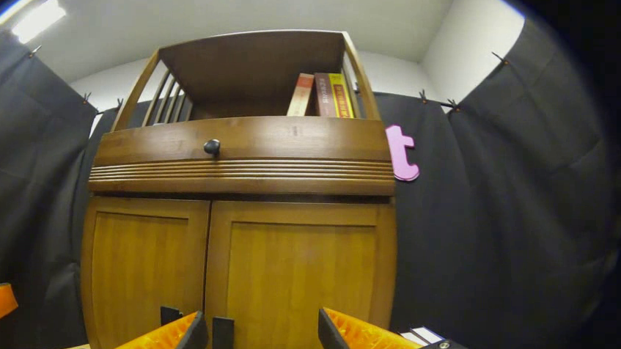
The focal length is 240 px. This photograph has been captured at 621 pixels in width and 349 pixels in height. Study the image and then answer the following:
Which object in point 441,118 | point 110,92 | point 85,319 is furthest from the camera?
point 110,92

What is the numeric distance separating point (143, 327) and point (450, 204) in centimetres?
114.3

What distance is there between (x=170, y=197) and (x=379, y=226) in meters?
0.35

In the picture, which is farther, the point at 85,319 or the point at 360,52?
the point at 360,52

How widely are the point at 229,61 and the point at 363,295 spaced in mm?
804

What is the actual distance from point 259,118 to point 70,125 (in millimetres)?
1247

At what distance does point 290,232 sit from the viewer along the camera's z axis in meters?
0.33

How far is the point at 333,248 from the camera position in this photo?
32.4 cm

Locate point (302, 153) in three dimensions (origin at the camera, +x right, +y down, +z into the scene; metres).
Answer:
(-0.012, -0.038, 0.379)

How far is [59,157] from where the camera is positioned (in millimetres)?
656

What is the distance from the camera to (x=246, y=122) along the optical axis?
400 mm

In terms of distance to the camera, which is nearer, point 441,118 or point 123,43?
point 441,118

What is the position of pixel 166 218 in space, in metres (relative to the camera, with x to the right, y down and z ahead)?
(-0.234, 0.079, 0.325)

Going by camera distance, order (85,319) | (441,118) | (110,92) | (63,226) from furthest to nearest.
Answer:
(110,92)
(441,118)
(63,226)
(85,319)

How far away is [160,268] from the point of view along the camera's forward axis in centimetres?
28.9

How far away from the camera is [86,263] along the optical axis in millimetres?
261

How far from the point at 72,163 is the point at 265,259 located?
4.059 feet

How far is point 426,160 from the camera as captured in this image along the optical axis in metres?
1.00

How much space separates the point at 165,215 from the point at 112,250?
5.44 inches

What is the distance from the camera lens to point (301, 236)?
13.00 inches

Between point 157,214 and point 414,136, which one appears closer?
point 157,214

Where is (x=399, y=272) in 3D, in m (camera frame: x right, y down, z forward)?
(0.366, 0.401, 0.790)

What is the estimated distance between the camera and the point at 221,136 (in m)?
0.38
